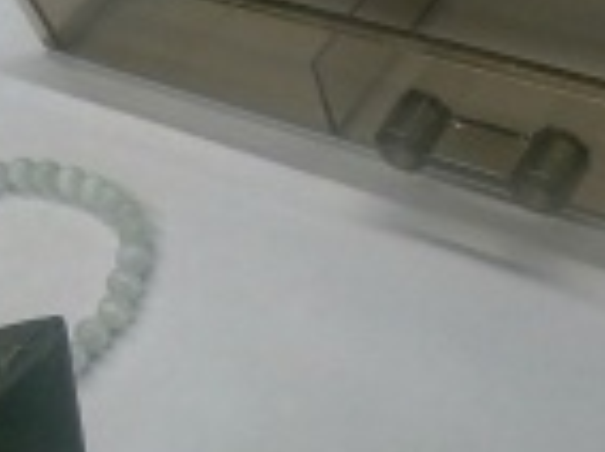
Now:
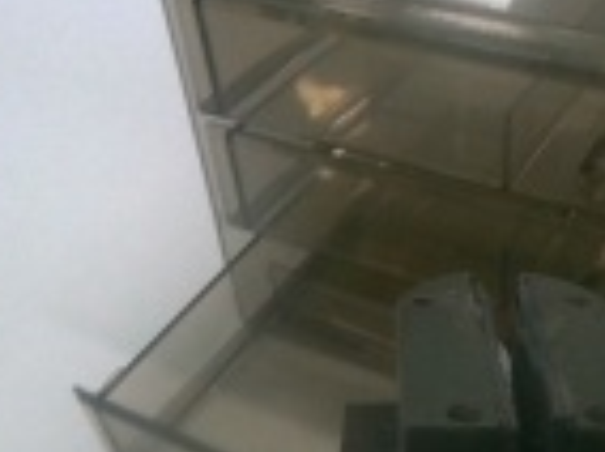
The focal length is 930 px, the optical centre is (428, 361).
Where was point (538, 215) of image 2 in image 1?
out of view
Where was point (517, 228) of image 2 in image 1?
out of view
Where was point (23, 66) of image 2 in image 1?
out of view
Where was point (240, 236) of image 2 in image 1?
out of view
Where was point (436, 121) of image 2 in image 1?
out of view
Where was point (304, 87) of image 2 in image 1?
out of view
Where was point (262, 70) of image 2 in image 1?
out of view
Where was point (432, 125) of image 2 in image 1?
out of view
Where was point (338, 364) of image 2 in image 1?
out of view
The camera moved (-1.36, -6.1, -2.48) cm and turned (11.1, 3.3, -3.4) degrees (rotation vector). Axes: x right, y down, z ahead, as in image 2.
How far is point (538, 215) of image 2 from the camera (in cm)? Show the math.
Match in image 1: out of view, so can't triangulate
Depth by eye: about 19.2 cm
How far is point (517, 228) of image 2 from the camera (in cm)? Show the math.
Match in image 1: out of view, so can't triangulate
Depth by eye: about 19.6 cm
